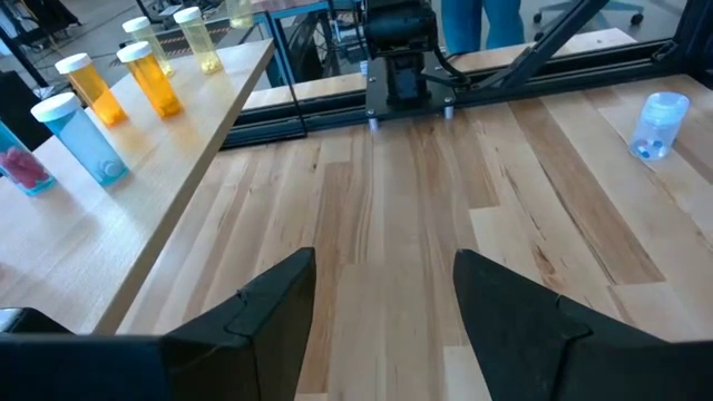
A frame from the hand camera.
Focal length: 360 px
### How big a vertical shift, in the end effector's frame, aims the gripper at the yellow bottle at (135, 55) in centimeters?
Jog 7.0cm up.

### how to center the jaws on the white cap at (62, 104)? left or right, up or down, how much
[centimeters]
Go 19.9cm to the left and 3.7cm up.

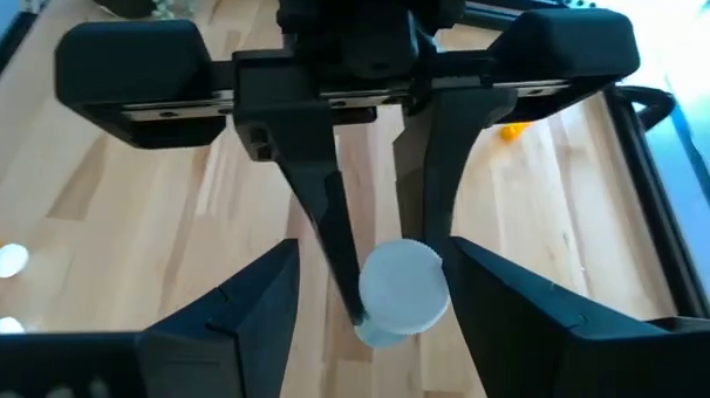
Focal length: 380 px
### How big a vertical shift, in the end effector's frame, aims the gripper at the white cap at (8, 261) in centimeters?
Jog 10.6cm down.

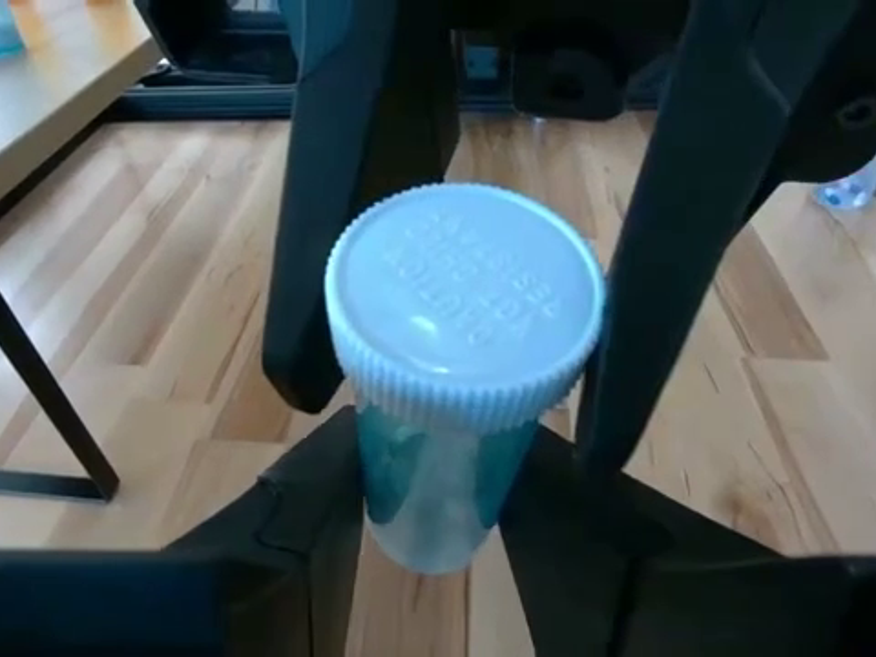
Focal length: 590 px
### How big a vertical shift, in the end effector's frame, aims the gripper at the bottle at (856, 198) in centimeters?
Jog 0.8cm up.

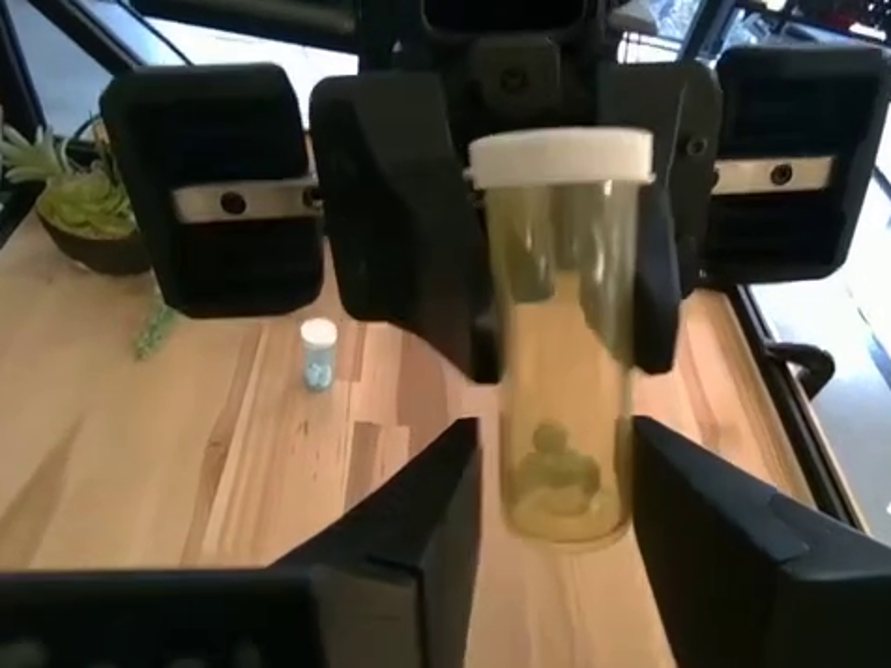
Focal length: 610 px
### How big a vertical shift, in the end effector's frame, aims the gripper at the pale yellow bottle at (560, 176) in centimeters?
Jog 4.7cm up.

